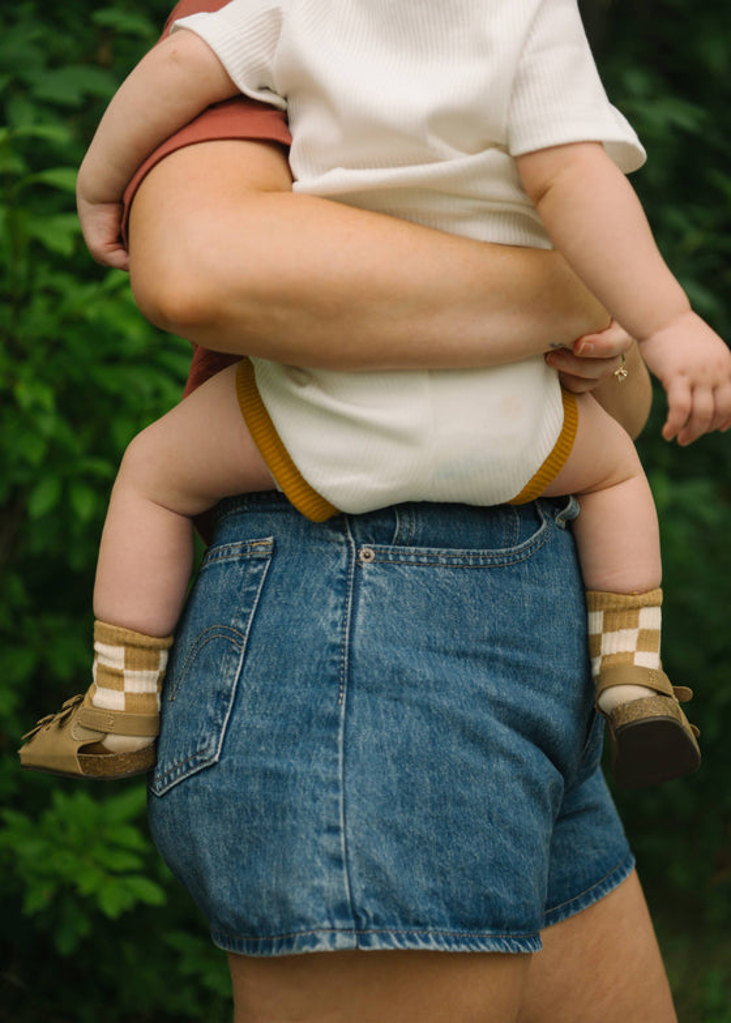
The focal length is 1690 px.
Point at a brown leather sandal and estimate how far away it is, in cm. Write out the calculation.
Location: (84, 745)
Edge pixels: (21, 747), (157, 733)
Span in pixels = √((157 - 21)² + (747 - 733)²) = 137 px
Physical span ≈ 10.8 cm
Distance from the camera = focal length × physical span / span in pixels = 1690 × 10.8 / 137 = 133.2 cm
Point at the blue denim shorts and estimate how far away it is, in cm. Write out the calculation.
Location: (384, 732)
Edge pixels: (376, 513), (396, 947)
Span in pixels = √((396 - 376)² + (947 - 513)²) = 434 px
Physical span ≈ 31.3 cm
Distance from the camera = focal length × physical span / span in pixels = 1690 × 31.3 / 434 = 121.9 cm
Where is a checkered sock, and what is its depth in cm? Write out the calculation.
Location: (127, 676)
Edge pixels: (127, 629), (127, 750)
Span in pixels = 750 - 629 = 121 px
Physical span ≈ 9.5 cm
Distance from the camera = focal length × physical span / span in pixels = 1690 × 9.5 / 121 = 132.7 cm
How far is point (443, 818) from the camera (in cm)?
118.7
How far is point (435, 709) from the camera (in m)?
1.197
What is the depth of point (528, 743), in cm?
124.9
